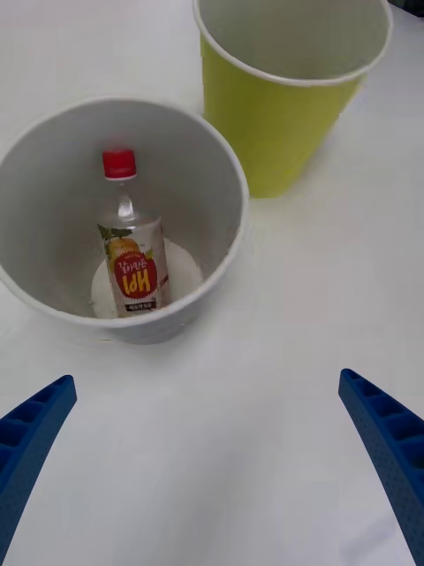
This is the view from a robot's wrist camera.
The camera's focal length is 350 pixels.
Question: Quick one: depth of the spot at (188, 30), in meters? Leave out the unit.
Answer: 0.622

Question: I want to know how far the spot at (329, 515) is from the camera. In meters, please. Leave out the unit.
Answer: 0.419

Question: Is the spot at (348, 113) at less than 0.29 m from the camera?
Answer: Nope.

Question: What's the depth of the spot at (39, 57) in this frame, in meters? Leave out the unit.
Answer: 0.577

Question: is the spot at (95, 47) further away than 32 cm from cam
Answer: Yep.

